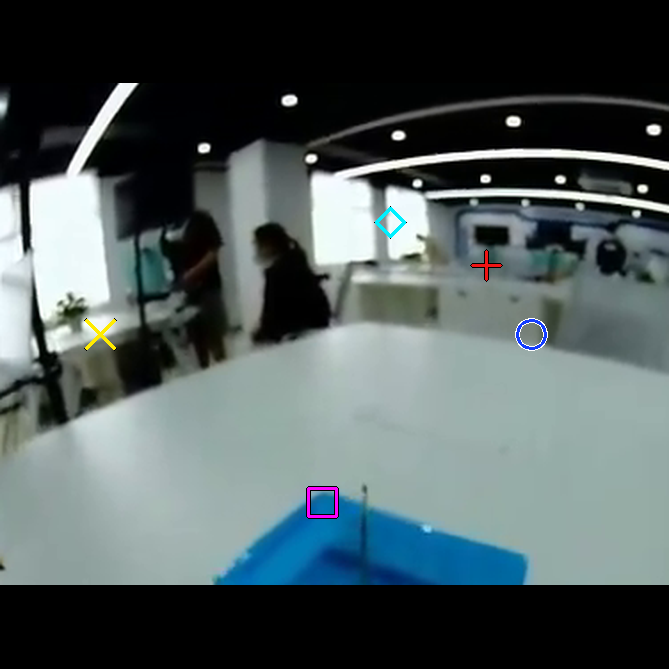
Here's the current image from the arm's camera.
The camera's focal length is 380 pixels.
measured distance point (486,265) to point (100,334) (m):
4.9
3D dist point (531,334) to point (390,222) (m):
4.0
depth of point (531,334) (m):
2.3
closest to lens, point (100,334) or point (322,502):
point (322,502)
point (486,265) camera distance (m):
5.1
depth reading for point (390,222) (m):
5.9
